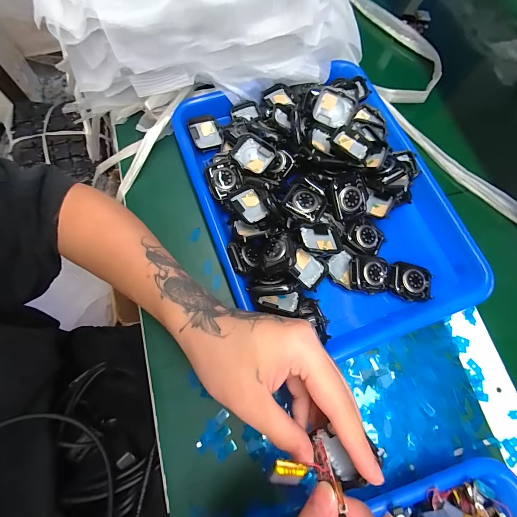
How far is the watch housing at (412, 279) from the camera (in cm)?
30.5
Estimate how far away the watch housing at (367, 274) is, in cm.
29.7
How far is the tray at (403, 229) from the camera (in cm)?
31.9
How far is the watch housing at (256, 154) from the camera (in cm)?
31.9
